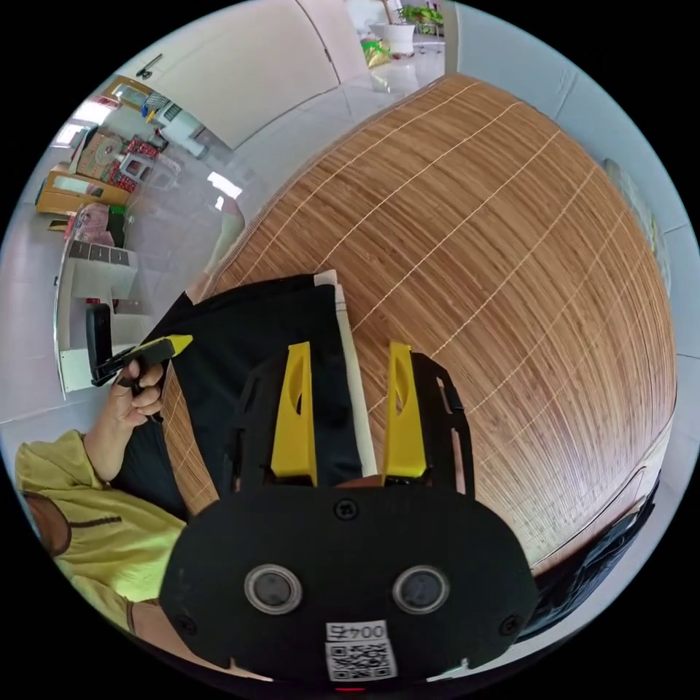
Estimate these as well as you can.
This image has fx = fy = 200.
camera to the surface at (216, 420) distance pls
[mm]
228 mm.
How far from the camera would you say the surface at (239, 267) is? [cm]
20 cm.
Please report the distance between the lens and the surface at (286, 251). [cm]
19 cm.
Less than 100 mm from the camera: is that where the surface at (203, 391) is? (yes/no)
No.
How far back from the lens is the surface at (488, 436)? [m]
0.16 m.
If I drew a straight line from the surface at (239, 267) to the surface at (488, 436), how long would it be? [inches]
13 in.
